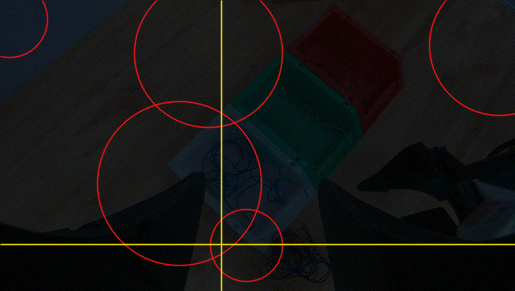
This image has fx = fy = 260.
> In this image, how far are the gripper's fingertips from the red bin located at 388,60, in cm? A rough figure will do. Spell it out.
thirty-seven centimetres
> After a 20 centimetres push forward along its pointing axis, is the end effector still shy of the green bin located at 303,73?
yes
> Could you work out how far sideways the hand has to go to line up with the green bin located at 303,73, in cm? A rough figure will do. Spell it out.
six centimetres right
